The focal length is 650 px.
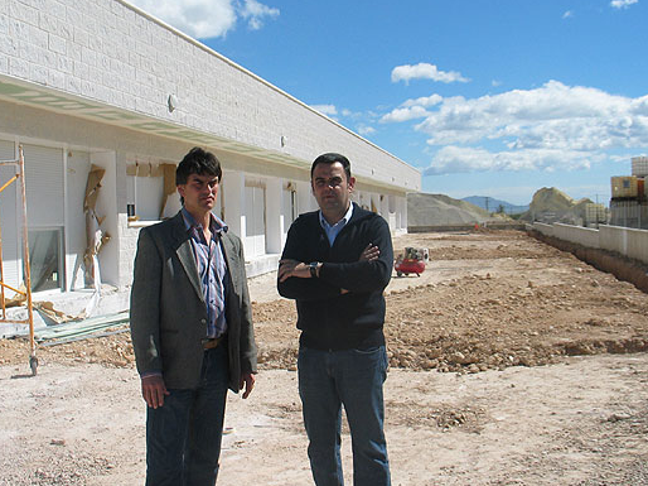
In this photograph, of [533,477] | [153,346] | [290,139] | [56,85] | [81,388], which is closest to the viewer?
[153,346]

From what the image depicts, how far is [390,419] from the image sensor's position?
5747 millimetres

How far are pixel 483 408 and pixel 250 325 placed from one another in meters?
3.32

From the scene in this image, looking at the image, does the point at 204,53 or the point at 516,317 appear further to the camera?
the point at 204,53

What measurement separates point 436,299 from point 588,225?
2448cm

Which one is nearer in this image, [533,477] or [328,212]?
[328,212]

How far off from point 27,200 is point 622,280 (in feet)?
48.6

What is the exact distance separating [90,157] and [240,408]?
735 cm

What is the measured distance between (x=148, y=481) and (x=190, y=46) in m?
11.9

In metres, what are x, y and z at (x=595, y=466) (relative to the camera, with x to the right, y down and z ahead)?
(1.79, 1.47, 4.44)

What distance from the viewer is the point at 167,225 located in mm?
3100

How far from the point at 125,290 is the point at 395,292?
19.9ft

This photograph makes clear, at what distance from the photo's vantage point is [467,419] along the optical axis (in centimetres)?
565

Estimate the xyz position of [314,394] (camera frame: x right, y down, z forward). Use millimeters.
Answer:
(-50, 773, 3364)

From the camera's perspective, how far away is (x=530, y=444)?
16.2ft

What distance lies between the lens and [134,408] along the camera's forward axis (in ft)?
20.0

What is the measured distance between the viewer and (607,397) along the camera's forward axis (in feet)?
20.0

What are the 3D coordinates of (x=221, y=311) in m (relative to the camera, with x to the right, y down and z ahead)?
(-0.51, 0.34, 3.21)

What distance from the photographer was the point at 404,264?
18.8m

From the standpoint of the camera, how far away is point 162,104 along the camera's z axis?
1203cm

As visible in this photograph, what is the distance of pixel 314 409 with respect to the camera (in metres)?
3.37

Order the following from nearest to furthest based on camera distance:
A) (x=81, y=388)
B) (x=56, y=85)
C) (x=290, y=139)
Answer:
(x=81, y=388) < (x=56, y=85) < (x=290, y=139)

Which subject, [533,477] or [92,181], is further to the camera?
[92,181]
